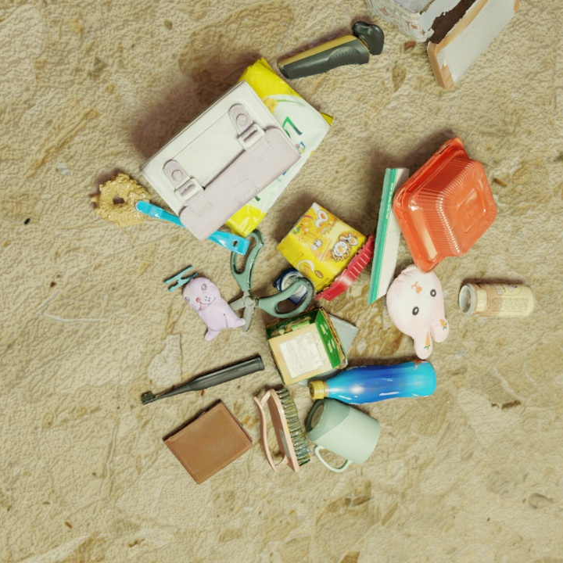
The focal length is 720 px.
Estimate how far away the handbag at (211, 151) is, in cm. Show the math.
Edges: (167, 206), (272, 115)
Actual span ≈ 20.0 cm
Span in pixels = sqrt((272 - 167)^2 + (206 - 115)^2) = 139 px
Depth = focal length * actual span / span in pixels = 720 * 20.0 / 139 = 103.6 cm
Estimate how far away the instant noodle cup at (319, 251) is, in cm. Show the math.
Edges: (294, 225), (357, 277)
Actual span ≈ 13.0 cm
Span in pixels = sqrt((357 - 294)^2 + (277 - 225)^2) = 82 px
Depth = focal length * actual span / span in pixels = 720 * 13.0 / 82 = 114.1 cm
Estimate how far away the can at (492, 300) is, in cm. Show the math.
Edges: (458, 300), (535, 301)
Actual span ≈ 13.2 cm
Span in pixels = sqrt((535 - 458)^2 + (301 - 300)^2) = 77 px
Depth = focal length * actual span / span in pixels = 720 * 13.2 / 77 = 123.4 cm
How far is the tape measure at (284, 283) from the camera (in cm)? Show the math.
Edges: (279, 274), (304, 297)
Actual span ≈ 5.7 cm
Span in pixels = sqrt((304 - 279)^2 + (297 - 274)^2) = 34 px
Depth = focal length * actual span / span in pixels = 720 * 5.7 / 34 = 120.7 cm
